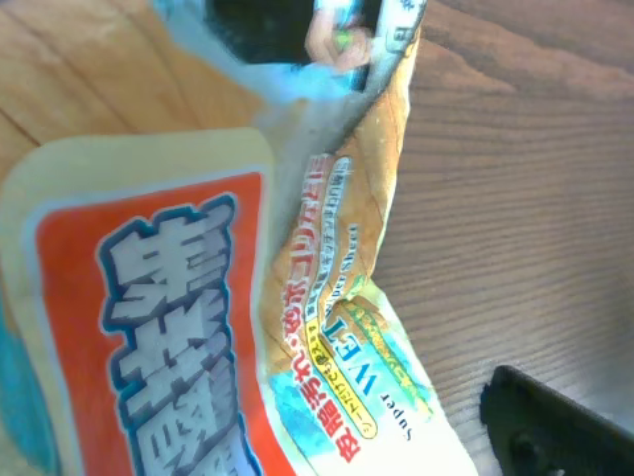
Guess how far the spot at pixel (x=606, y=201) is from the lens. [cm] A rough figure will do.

Depth: 25 centimetres.

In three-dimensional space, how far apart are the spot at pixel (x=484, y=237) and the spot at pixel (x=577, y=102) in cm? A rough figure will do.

It's about 9 centimetres.

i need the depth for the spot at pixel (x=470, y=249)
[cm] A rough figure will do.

Somewhere near 19 centimetres.

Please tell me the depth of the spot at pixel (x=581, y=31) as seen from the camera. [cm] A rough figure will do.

Maybe 21 centimetres.

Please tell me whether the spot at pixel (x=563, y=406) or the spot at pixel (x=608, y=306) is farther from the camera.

I'd go with the spot at pixel (x=608, y=306).

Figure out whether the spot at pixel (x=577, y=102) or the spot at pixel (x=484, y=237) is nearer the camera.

The closer one is the spot at pixel (x=484, y=237).

